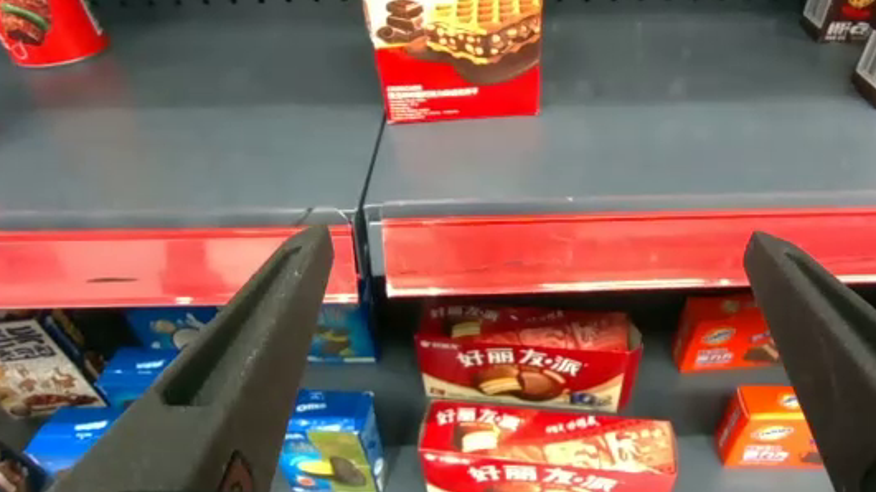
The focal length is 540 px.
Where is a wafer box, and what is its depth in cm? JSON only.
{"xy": [452, 38], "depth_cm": 29.2}
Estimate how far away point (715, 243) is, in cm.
26.8
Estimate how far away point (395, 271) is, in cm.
26.0
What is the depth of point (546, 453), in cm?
46.9
